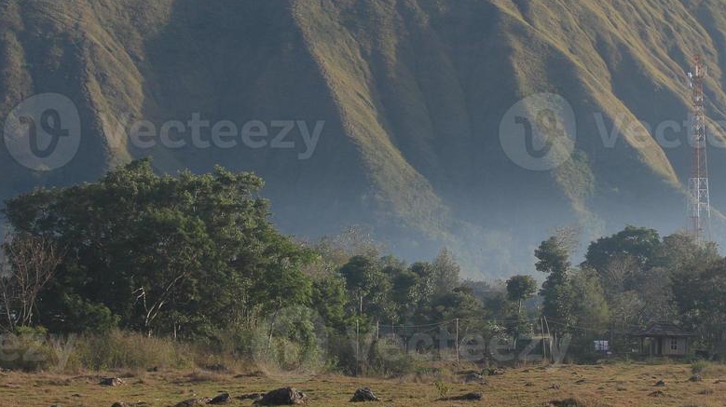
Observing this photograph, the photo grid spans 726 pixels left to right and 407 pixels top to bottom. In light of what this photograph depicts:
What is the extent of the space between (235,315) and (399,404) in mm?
19360

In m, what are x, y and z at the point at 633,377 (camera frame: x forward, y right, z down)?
(48.60, 10.57, 6.84)

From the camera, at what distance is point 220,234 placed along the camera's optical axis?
52.7 metres

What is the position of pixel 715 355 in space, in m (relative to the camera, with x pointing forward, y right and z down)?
(62.87, 17.94, 7.77)

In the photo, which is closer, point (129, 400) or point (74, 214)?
point (129, 400)

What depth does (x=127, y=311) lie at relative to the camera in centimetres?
5091

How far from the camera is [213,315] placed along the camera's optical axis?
52.1m

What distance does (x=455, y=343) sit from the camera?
242ft

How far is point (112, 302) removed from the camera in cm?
5118

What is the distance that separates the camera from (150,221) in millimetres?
50290

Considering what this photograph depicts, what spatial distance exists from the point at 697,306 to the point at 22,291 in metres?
38.6

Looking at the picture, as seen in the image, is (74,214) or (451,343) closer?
(74,214)

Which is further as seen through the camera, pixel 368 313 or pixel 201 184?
pixel 368 313

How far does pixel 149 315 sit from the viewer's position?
50.6m

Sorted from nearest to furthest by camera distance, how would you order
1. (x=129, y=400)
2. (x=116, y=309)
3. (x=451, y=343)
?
(x=129, y=400), (x=116, y=309), (x=451, y=343)

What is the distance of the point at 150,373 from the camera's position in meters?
43.8

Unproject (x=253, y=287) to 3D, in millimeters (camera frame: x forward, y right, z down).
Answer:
(53005, -4482, 3479)

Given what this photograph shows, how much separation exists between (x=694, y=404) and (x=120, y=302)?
25.0m

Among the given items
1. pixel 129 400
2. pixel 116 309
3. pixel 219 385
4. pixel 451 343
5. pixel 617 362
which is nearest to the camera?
pixel 129 400

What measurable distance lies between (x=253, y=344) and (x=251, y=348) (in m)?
0.25

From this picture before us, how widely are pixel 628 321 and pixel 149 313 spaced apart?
37.6 meters

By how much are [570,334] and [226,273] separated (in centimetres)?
3076

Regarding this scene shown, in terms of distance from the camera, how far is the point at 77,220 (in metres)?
52.6
